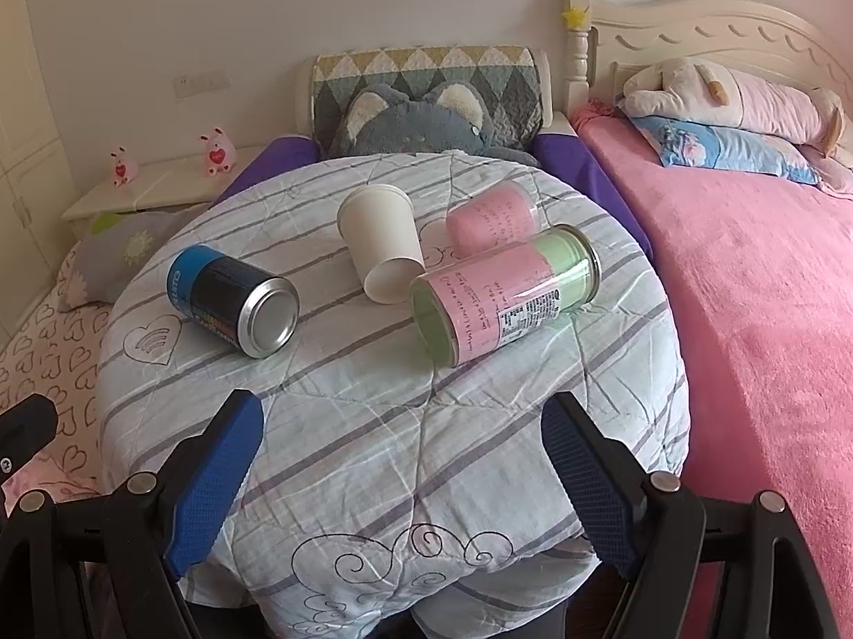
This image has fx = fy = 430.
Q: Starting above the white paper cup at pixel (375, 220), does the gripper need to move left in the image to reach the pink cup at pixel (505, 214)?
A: no
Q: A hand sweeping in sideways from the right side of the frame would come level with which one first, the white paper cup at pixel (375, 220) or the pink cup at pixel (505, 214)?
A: the pink cup
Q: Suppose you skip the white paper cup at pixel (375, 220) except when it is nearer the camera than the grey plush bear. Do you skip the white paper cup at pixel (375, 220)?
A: no
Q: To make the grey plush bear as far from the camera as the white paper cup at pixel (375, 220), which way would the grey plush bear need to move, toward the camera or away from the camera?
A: toward the camera
